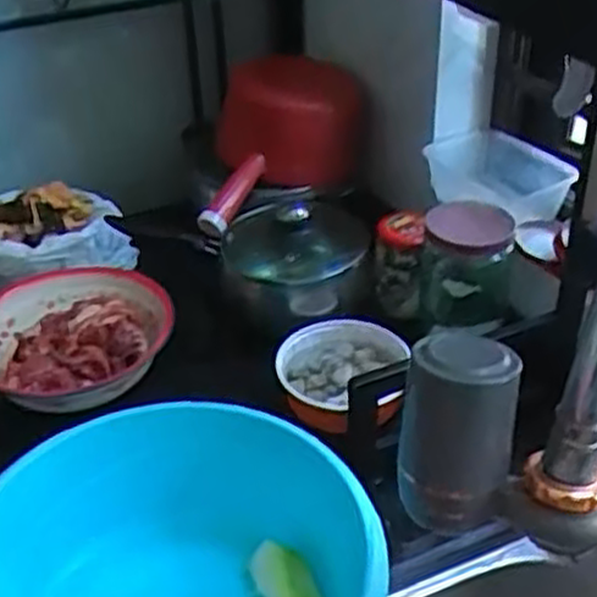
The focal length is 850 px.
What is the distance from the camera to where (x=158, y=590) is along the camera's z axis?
734mm

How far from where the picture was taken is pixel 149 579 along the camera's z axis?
739 millimetres

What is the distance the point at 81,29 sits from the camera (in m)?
1.235

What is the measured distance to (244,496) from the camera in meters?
0.754

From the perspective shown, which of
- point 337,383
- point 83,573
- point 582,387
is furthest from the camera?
point 337,383

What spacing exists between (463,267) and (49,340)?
45.7 cm

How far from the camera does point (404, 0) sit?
0.996m

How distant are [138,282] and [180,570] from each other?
1.225ft

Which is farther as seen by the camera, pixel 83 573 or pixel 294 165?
pixel 294 165

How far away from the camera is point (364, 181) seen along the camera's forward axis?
1.097 meters

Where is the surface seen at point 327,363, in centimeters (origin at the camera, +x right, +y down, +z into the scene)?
(3.2, 7.2, 95.5)

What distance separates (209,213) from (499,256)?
1.193ft

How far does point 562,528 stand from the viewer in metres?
0.486

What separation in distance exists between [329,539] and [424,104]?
1.781ft

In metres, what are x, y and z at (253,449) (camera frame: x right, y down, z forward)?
(-0.040, 0.132, 0.750)

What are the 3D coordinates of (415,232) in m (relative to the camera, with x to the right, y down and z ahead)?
(0.137, -0.077, 0.997)

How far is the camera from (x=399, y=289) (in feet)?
3.349

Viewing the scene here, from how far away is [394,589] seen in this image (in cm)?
76.5

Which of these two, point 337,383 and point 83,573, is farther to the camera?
point 337,383

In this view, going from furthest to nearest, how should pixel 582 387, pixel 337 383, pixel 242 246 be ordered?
1. pixel 242 246
2. pixel 337 383
3. pixel 582 387

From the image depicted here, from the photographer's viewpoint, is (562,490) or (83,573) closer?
(562,490)

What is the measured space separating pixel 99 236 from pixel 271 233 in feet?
0.810
